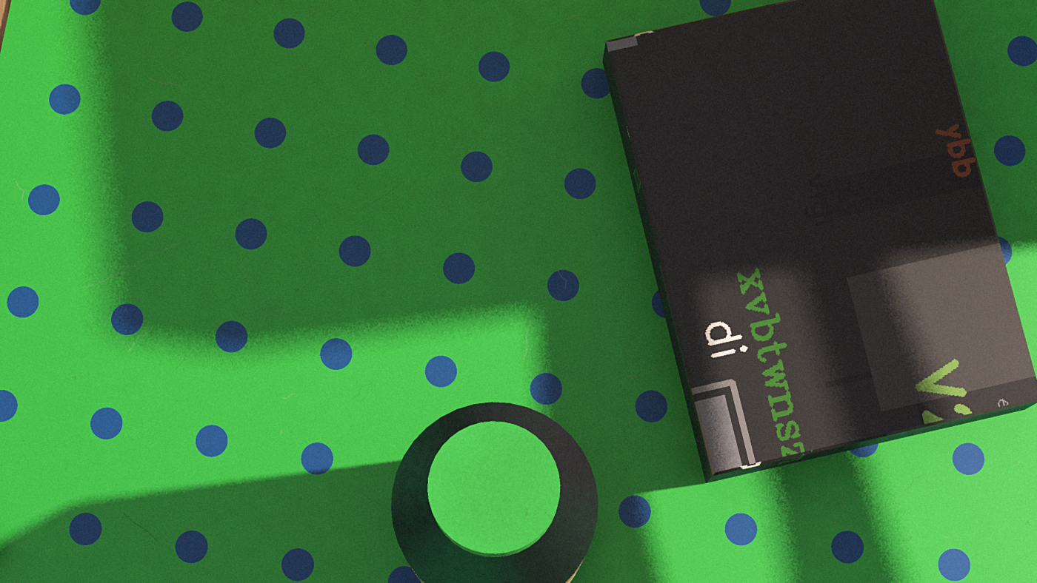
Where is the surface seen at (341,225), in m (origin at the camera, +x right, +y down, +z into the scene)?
(-0.053, -0.020, 0.703)

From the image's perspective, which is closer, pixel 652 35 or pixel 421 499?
pixel 421 499

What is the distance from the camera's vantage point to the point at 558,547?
562 millimetres

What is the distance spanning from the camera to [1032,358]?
0.697 m

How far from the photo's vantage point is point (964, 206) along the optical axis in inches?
26.77

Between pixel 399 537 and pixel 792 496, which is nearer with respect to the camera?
pixel 399 537

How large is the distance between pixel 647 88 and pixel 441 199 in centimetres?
7.1

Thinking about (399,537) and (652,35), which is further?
(652,35)

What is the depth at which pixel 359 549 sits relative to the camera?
0.686 meters

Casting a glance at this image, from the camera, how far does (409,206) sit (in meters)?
0.704

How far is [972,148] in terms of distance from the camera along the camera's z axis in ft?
2.242

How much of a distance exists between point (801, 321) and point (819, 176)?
0.141 ft

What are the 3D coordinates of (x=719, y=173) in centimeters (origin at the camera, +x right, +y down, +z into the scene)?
(5.8, -3.4, 68.1)

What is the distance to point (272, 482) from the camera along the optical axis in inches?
27.15

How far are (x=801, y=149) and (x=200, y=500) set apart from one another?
203 mm

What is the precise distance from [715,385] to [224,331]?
0.482 ft

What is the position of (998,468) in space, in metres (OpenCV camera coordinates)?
(0.141, 0.052, 0.692)

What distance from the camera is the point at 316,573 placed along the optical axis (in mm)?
685

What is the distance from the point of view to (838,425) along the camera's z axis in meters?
0.669

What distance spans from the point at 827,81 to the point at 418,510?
204 millimetres

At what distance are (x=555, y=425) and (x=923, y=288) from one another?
14.7 centimetres
